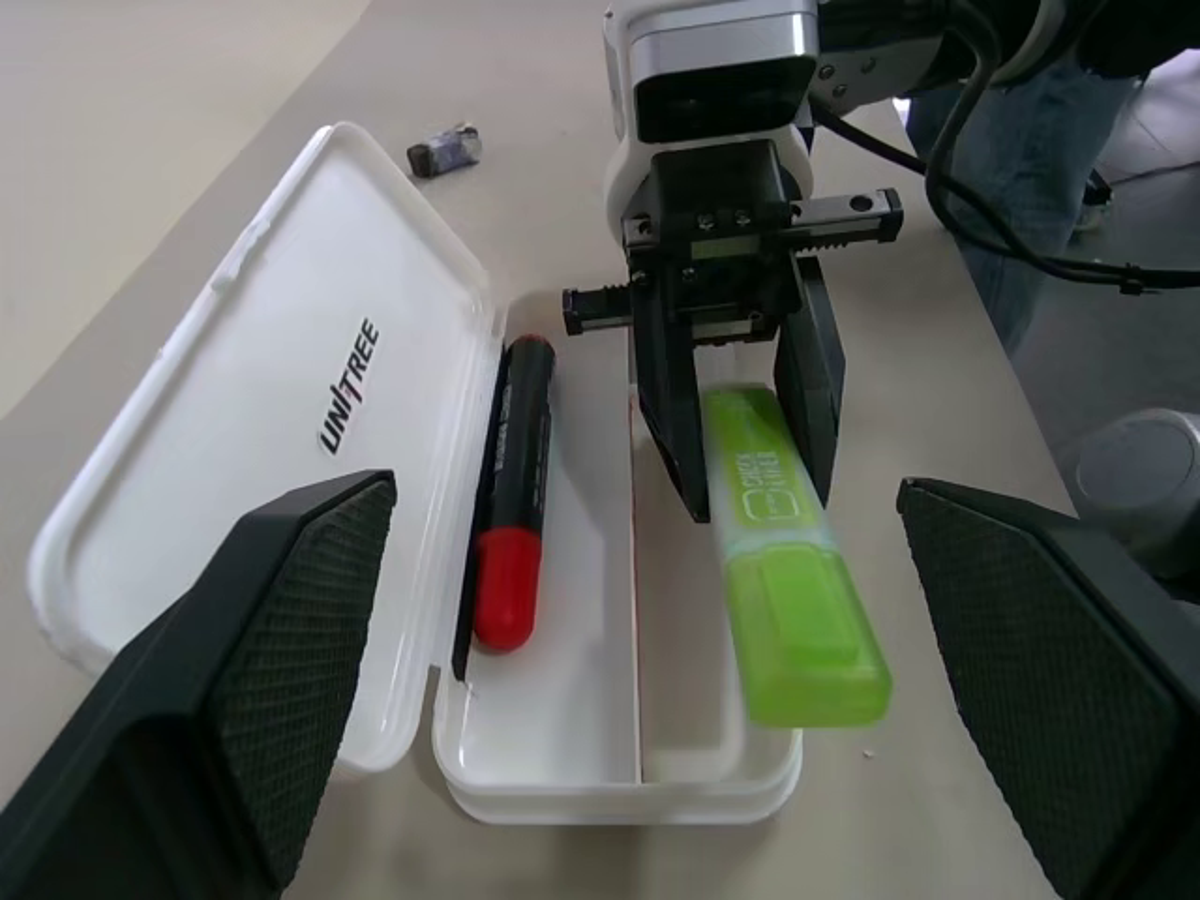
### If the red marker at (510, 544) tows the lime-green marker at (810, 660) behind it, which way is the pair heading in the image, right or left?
left

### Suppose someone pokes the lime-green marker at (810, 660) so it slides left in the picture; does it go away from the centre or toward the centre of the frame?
toward the centre

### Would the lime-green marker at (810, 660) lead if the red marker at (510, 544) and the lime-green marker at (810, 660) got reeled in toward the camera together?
yes

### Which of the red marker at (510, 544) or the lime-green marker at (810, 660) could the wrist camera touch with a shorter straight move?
the lime-green marker

